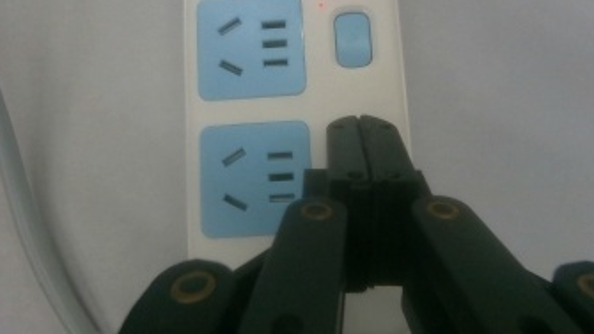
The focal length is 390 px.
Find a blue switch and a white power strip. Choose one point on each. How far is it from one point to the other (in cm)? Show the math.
Blue switch: pixel (351, 22), depth ≈ 12.3 cm
White power strip: pixel (295, 52), depth ≈ 12.2 cm
Gap in the image plane ≈ 2.1 cm
Depth gap = 12.3 − 12.2 = 0.1 cm
Total distance = √(gap in the image plane² + depth gap²) = √(2.1² + 0.1²) = 2.1 cm
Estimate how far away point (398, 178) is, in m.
0.077
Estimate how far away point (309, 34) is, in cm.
12.2
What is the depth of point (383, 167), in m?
0.080
